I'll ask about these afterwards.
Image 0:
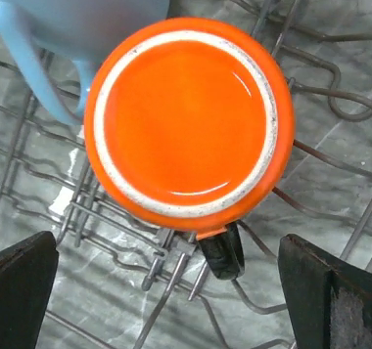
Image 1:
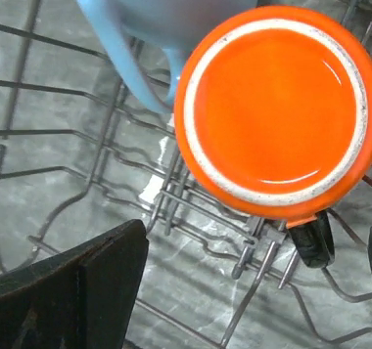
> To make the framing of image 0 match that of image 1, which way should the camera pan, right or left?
left
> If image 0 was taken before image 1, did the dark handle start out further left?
yes
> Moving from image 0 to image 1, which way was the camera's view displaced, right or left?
left
